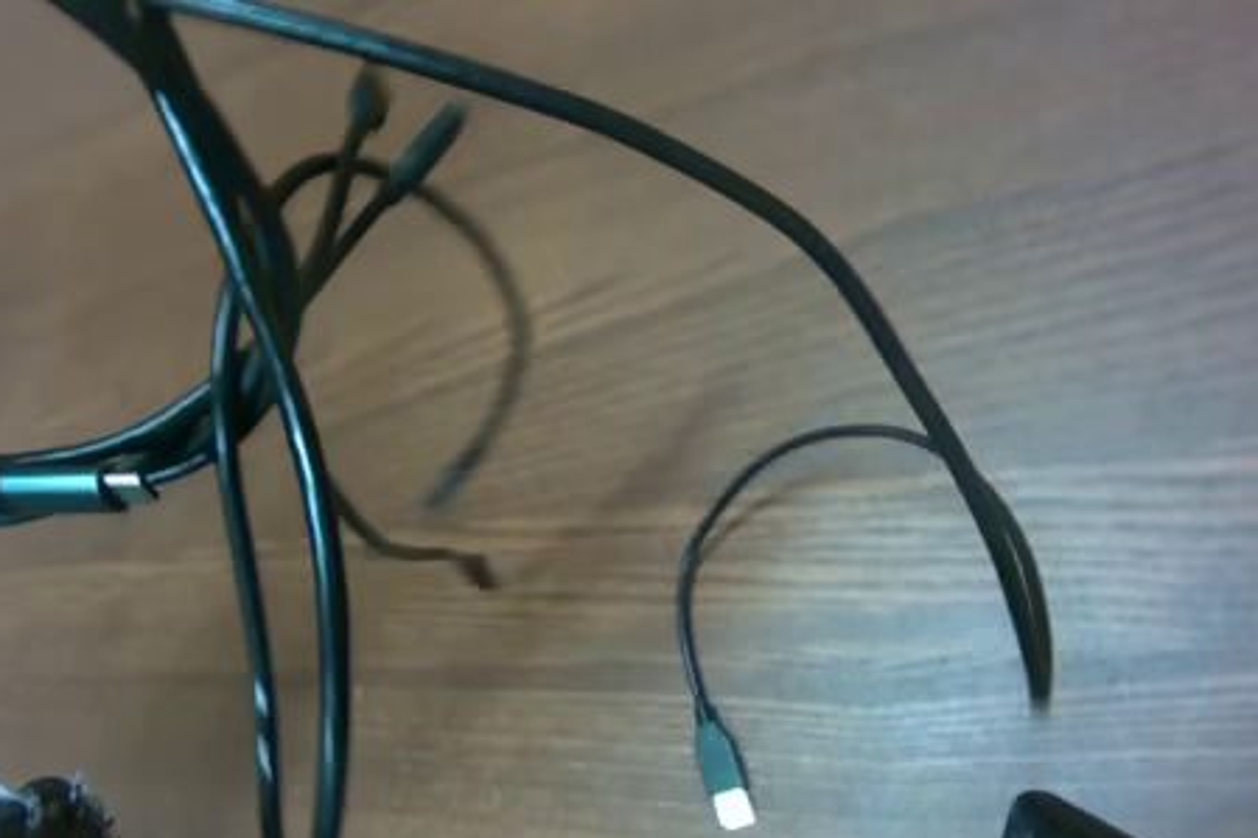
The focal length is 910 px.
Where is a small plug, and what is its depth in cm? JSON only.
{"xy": [715, 752], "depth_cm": 37.5}
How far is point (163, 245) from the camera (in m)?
0.65
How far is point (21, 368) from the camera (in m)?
0.70
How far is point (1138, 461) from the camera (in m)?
0.33
